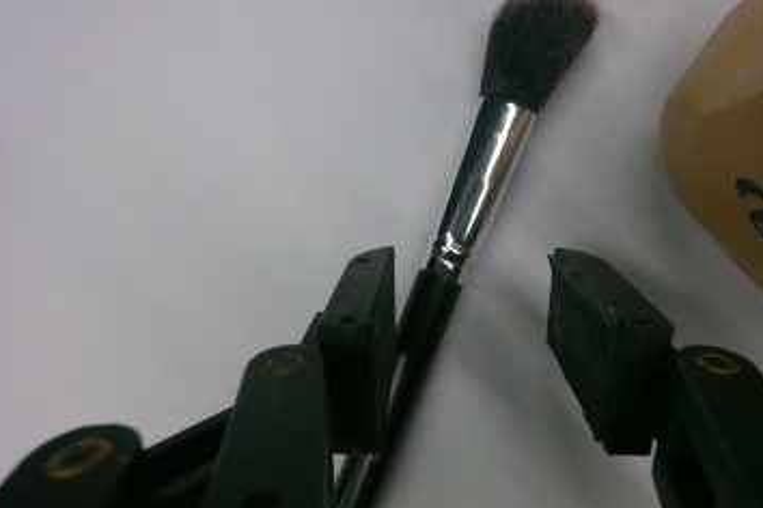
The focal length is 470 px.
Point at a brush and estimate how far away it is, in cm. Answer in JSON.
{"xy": [542, 31], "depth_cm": 11.1}
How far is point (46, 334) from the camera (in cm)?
13.8
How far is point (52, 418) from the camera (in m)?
0.14
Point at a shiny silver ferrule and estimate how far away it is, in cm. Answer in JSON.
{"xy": [503, 123], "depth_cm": 11.4}
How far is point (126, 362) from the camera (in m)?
0.13
